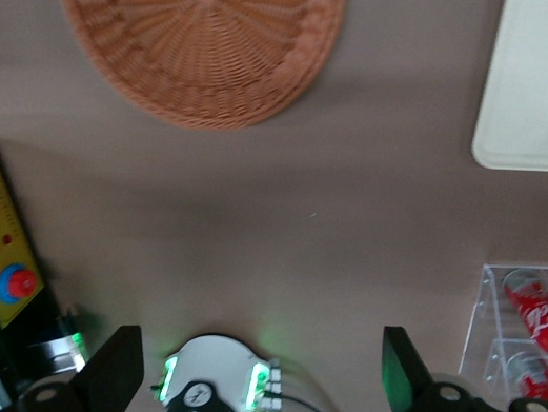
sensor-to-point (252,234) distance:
61 centimetres
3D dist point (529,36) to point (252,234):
43 centimetres
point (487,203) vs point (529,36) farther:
point (487,203)
